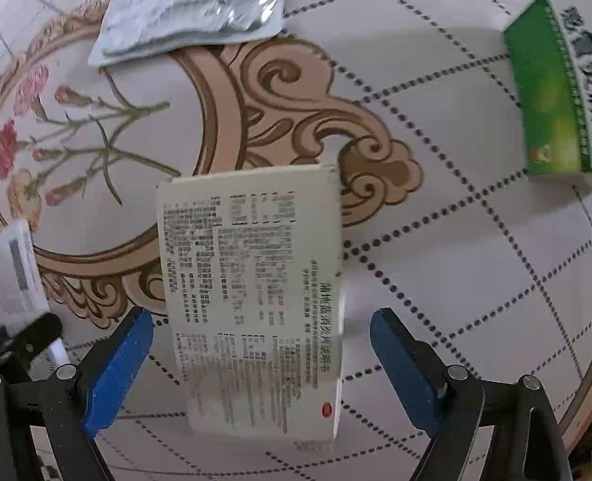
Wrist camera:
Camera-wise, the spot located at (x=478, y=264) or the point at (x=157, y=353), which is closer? That's the spot located at (x=478, y=264).
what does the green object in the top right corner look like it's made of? printed cardboard
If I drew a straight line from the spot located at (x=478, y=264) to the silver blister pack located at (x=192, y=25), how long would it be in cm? ~18.5 cm
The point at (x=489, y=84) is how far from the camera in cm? About 10.9 cm from the camera.
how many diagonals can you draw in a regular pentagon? a regular pentagon has five diagonals.
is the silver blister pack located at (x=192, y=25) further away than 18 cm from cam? No.
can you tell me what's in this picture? a gripper's two open jaws are on either side of a white box covered in small print, with a green box, a silvery packet and another pale item around it on a surface with flowers and scrollwork.
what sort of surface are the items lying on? a pale patterned tablecloth or table cover
